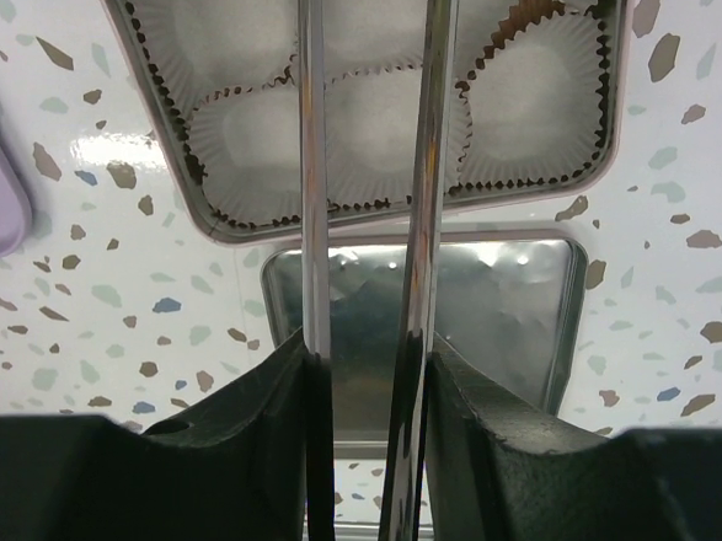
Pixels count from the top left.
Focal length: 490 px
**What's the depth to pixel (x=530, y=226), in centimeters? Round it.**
Approx. 27 cm.

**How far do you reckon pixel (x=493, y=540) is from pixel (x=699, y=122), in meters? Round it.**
Approx. 0.25 m.

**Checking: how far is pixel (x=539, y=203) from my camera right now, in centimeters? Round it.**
Approx. 26 cm.

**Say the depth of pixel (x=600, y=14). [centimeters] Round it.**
Approx. 18 cm.

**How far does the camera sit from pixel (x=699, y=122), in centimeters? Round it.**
Approx. 24 cm.

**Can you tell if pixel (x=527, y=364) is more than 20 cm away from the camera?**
Yes.

